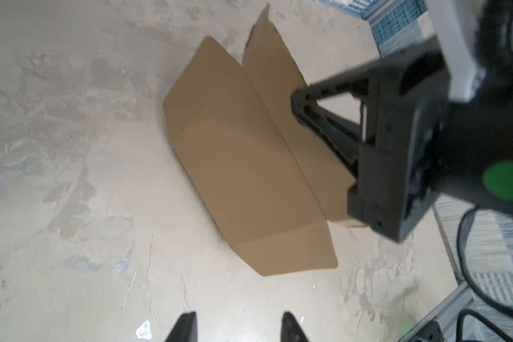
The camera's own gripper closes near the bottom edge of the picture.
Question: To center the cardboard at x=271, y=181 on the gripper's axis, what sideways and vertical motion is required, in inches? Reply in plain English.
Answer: It's 1.4 inches right and 1.3 inches down in the gripper's frame.

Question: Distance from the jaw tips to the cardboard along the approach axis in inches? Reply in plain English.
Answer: About 6.5 inches, forward only.

